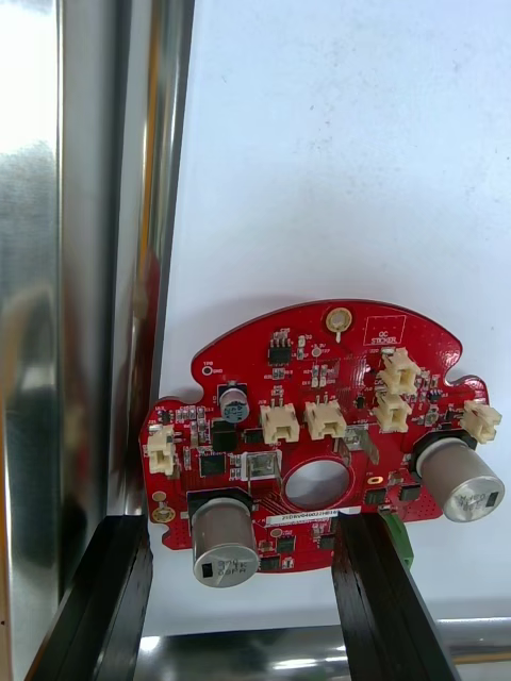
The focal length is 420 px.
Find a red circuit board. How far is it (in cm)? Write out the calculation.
Position in the image: (350, 367)
Edges: (149, 505), (445, 374)
Size in pixels = √((445 - 149)² + (505 - 374)²) = 324 px
Actual size ≈ 8.3 cm
Depth = focal length × actual size / size in pixels = 420 × 8.3 / 324 = 10.8 cm
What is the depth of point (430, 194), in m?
0.104
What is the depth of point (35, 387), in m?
0.075
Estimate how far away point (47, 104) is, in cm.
6.3
